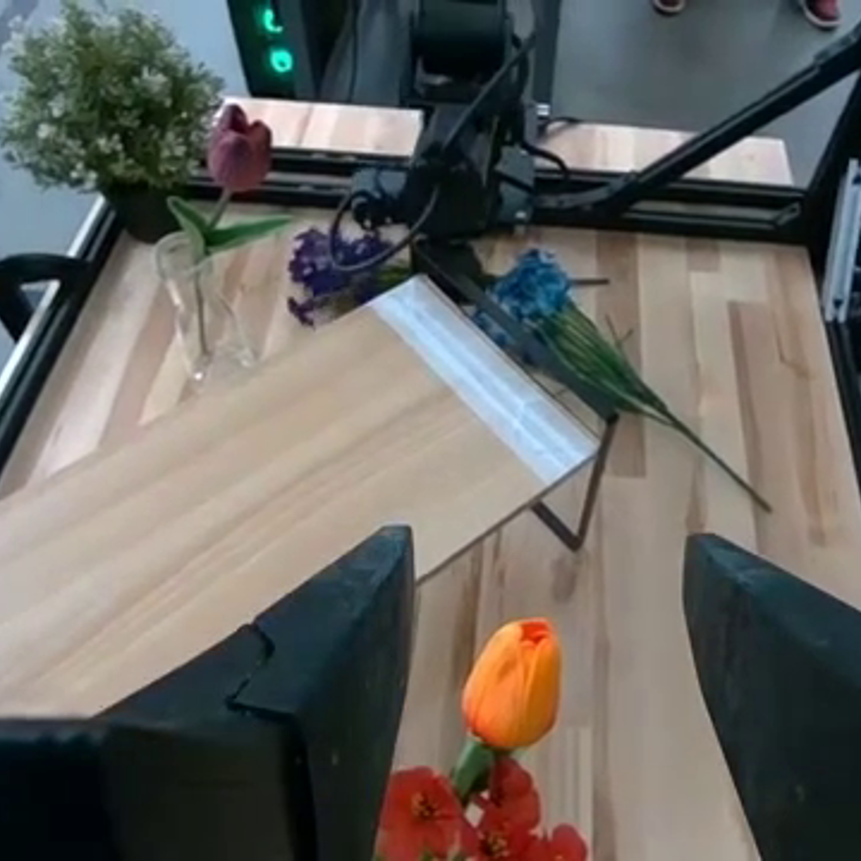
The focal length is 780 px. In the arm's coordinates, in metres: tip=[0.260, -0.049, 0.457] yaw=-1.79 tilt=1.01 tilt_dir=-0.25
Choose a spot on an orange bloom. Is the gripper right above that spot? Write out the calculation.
Orange bloom: pixel (515, 678)
Going straight down, the gripper lands: below the image
Error right in the image: about 0.007 m
Error up in the image: about 0.054 m
Image right, in the arm's axes = (cos(yaw), sin(yaw)) = (cos(-1.79), sin(-1.79)) = (-0.217, -0.976)
Image up, in the arm's axes = (-sin(yaw), cos(yaw)) = (0.976, -0.217)
Move = error right * image right + error up * image up = 0.007 * (-0.217, -0.976) + 0.054 * (0.976, -0.217) = (0.051, -0.019) m
New position = tip + move = (0.260, -0.049) + (0.051, -0.019) = (0.311, -0.068) m
Distance to move = sqrt(0.051^2 + (-0.019)^2) = 0.054 m
Lined up (within 0.02 m)? 0.054 >= 0.02, so no
